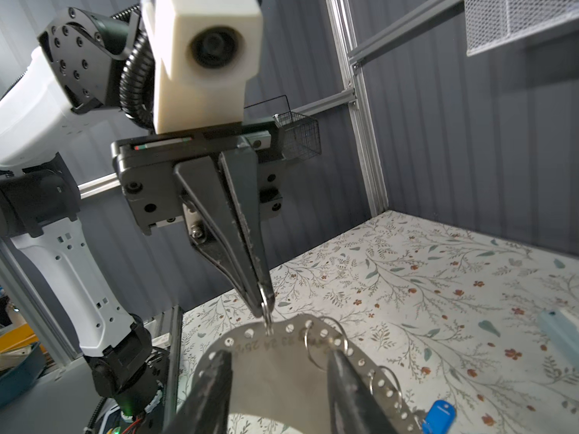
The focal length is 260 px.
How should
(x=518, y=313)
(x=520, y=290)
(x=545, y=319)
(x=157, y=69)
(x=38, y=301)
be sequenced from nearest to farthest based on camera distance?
(x=157, y=69)
(x=545, y=319)
(x=518, y=313)
(x=520, y=290)
(x=38, y=301)

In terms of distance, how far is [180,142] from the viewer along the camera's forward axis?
0.140 meters

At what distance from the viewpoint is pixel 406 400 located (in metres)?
0.341

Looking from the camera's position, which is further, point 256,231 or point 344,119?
point 344,119

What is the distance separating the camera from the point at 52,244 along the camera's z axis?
333mm

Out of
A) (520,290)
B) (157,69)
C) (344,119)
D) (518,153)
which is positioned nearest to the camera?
(157,69)

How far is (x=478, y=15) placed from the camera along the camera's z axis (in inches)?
14.81

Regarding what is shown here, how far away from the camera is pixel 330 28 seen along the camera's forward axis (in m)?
0.778

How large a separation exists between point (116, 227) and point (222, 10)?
73.5 centimetres

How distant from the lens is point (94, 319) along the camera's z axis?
370 millimetres

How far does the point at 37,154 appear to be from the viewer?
27.9 cm

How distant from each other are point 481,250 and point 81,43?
68.9cm

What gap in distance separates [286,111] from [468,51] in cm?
45.8

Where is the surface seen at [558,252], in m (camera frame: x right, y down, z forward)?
(0.486, 0.061, 0.488)

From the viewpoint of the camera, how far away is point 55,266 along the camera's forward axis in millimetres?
339

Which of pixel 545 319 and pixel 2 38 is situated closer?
pixel 545 319

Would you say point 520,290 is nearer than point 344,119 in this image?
Yes

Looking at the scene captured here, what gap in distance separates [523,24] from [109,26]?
46.5cm

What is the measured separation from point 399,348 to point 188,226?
0.390 meters

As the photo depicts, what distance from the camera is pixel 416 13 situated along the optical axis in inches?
21.96

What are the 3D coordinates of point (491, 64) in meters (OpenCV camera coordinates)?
(0.375, -0.267, 0.494)

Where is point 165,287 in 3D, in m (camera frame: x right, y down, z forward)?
(-0.362, 0.191, 0.736)

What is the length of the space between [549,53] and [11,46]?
3.337 ft
